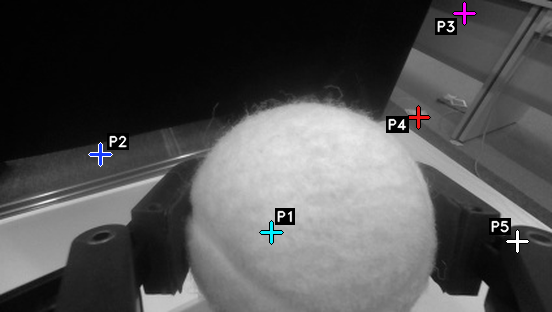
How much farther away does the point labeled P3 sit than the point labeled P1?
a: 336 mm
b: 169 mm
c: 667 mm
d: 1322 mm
d

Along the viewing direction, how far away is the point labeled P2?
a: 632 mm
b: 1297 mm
b

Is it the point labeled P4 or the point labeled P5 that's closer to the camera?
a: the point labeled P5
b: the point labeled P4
a

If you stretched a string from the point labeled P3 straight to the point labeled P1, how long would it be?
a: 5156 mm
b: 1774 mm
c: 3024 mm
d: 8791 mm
b

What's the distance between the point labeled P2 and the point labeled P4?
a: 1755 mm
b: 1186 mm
a

